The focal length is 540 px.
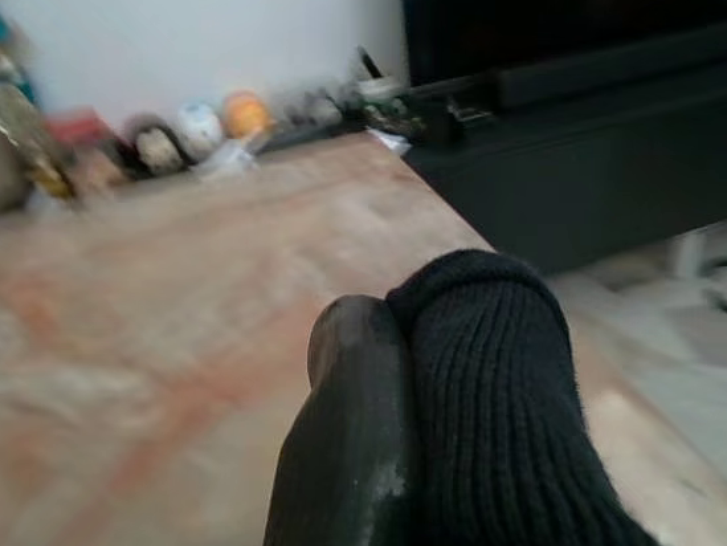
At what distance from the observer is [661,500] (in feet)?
0.729

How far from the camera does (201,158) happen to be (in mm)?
1081

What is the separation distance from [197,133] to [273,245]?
717mm

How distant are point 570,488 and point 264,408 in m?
0.248

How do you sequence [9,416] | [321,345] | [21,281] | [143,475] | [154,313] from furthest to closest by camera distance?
[21,281]
[154,313]
[9,416]
[143,475]
[321,345]

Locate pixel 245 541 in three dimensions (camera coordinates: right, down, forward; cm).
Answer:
(-5.3, 12.1, 23.5)

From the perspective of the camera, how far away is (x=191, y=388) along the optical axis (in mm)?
324

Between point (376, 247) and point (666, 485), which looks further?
point (376, 247)

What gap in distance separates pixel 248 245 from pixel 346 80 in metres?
0.855

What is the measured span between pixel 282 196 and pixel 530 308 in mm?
484

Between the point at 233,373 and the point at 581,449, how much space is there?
27.8 centimetres

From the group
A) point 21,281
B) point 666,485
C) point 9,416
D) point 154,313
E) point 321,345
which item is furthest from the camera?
point 21,281

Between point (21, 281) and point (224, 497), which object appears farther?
point (21, 281)

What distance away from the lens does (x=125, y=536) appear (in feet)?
0.804

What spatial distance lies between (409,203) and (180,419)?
0.283 metres

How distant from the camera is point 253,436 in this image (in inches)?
11.19

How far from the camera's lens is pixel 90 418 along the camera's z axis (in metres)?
0.315

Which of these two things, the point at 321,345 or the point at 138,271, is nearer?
the point at 321,345

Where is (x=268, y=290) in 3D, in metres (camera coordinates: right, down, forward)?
(-0.072, 0.015, 0.402)

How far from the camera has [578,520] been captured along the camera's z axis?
0.070 m

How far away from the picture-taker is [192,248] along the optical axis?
47.7 centimetres

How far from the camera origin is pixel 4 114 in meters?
0.968

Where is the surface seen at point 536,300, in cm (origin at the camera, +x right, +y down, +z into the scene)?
(2.7, 0.5, 8.4)
